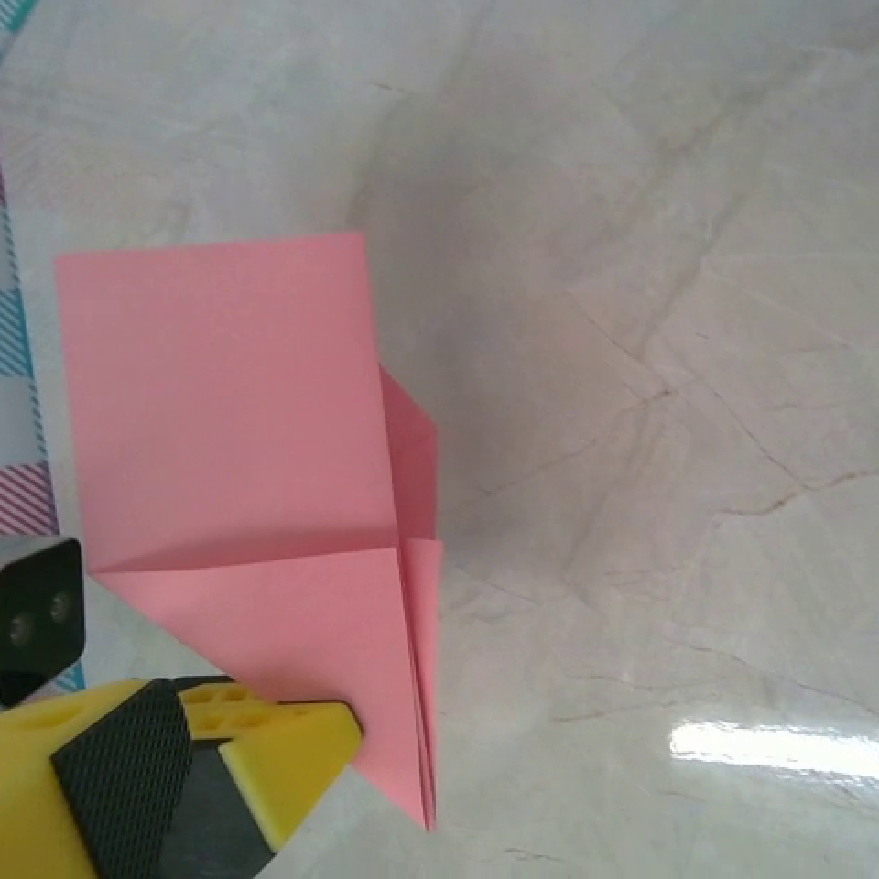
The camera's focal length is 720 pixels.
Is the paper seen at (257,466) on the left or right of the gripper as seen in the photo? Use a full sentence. Aligning the TCP with the paper seen at (257,466) requires a shift to the left.
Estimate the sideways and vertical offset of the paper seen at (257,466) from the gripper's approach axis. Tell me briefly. Move 7.9 centimeters to the left and 2.6 centimeters down.
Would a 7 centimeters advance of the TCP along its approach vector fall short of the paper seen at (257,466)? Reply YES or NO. YES
